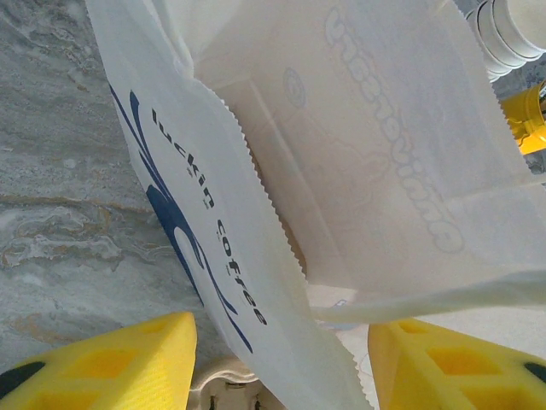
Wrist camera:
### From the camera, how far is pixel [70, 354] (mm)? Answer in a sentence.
I'd estimate 67 millimetres.

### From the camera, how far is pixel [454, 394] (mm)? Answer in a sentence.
I'd estimate 54 millimetres.

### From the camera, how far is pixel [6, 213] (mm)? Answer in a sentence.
I'd estimate 308 millimetres.

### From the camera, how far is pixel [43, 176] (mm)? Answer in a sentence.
I'd estimate 323 millimetres.

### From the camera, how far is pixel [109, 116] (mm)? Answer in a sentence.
I'd estimate 355 millimetres.

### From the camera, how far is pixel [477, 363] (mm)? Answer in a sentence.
I'd estimate 67 millimetres.

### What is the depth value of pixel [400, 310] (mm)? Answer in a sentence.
It's roughly 82 millimetres from the lens.

